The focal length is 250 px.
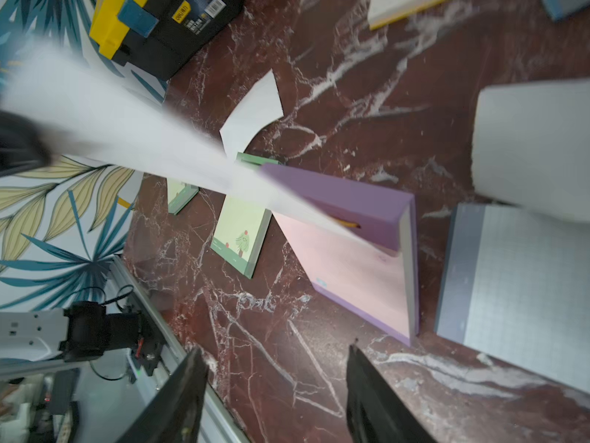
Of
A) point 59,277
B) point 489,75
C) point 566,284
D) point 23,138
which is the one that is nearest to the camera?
point 23,138

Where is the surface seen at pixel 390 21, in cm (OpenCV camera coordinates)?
(9.9, -19.5, 26.7)

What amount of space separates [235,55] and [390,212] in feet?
1.552

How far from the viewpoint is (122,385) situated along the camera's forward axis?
511 mm

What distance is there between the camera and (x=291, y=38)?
0.361 metres

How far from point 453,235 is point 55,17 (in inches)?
33.22

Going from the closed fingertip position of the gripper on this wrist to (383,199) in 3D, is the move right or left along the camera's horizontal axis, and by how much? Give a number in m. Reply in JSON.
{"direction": "right", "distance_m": 0.045}

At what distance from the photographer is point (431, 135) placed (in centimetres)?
22.7

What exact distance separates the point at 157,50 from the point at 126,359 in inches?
25.76

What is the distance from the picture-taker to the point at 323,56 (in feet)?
1.042

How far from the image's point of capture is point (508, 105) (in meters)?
0.183

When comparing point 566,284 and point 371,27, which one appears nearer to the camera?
point 566,284

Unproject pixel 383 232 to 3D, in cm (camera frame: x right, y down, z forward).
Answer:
(3.7, 0.4, 11.1)

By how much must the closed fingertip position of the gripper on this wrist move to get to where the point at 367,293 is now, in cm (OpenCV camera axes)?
(5.8, -0.3, 8.5)

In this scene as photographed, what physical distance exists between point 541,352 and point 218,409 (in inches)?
13.51

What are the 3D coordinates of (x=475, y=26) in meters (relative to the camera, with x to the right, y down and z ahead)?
(0.149, -0.152, 0.220)

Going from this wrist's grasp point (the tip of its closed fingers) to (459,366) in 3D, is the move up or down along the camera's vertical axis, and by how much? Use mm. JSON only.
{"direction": "down", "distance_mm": 47}

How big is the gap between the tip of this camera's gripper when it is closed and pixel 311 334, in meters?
0.181

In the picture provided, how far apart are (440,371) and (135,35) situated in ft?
2.349

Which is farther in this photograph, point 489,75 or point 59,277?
point 59,277

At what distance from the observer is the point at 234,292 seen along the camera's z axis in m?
0.348

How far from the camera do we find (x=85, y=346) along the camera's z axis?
38.1 centimetres

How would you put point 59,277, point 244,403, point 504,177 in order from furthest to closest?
point 59,277
point 244,403
point 504,177

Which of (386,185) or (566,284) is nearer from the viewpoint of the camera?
(566,284)

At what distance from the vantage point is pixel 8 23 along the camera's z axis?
45.6 centimetres

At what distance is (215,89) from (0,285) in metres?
0.671

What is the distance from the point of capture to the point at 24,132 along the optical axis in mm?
65
